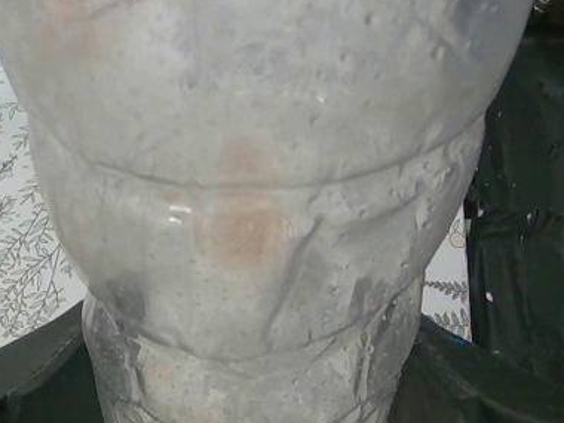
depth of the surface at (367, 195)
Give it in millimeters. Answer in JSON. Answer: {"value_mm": 68}
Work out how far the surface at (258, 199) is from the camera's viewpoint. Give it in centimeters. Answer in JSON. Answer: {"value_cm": 6.4}
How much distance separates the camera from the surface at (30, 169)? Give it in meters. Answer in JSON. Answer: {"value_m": 0.306}
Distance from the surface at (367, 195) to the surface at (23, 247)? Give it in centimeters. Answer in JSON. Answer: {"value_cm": 25.9}
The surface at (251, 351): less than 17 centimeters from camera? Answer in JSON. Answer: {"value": true}
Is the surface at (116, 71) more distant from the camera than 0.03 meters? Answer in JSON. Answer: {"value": true}
